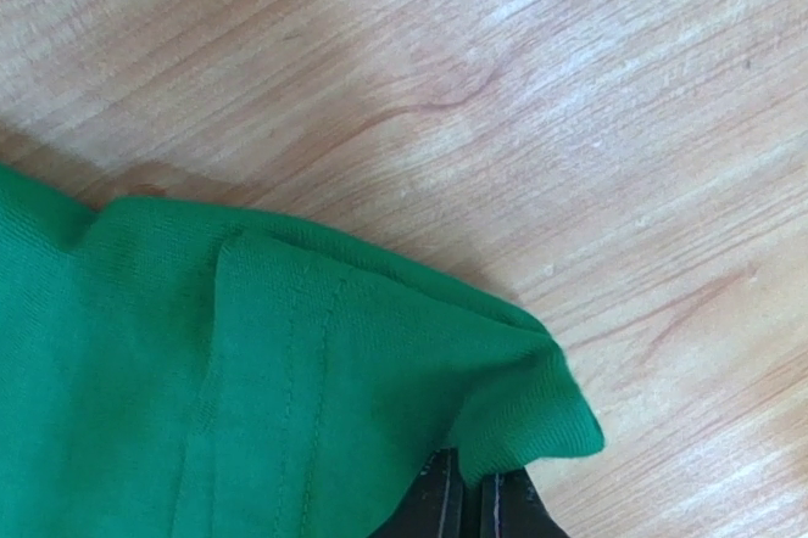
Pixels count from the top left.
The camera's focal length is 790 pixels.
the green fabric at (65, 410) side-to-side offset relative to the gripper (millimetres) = left by 81
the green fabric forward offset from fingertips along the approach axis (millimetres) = 13
